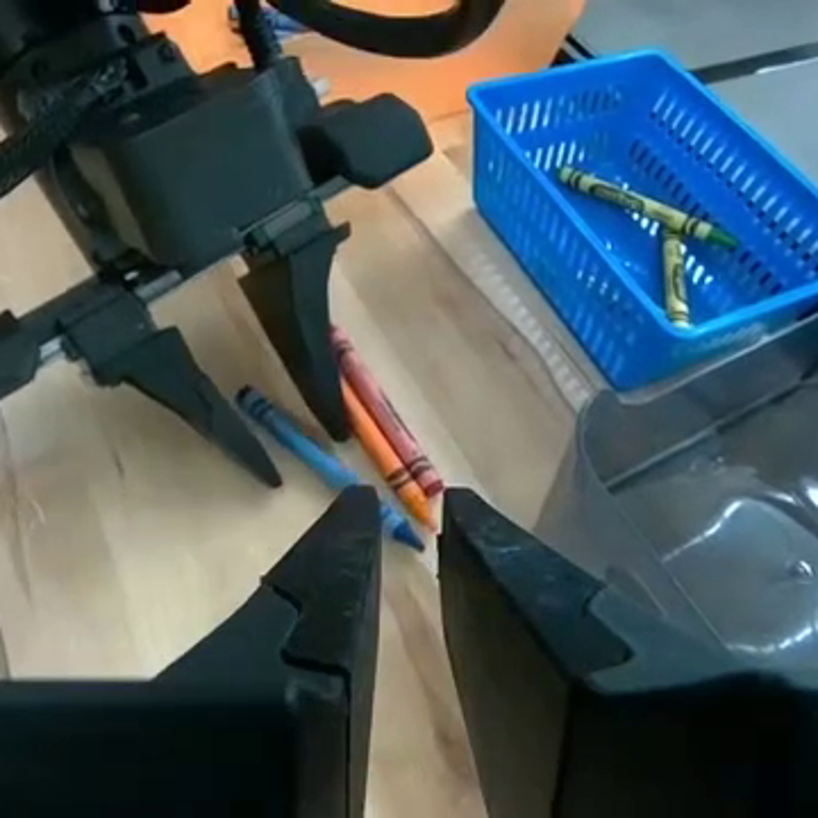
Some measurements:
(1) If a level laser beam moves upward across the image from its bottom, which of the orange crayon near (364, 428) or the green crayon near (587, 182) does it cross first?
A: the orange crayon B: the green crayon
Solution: A
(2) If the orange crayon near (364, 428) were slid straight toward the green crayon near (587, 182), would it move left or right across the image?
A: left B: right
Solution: B
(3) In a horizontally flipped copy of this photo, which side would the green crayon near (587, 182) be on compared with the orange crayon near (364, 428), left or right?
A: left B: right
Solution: A
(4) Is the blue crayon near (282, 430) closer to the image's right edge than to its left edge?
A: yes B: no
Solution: B
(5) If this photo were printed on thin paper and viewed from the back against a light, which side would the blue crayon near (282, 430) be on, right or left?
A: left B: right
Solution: B
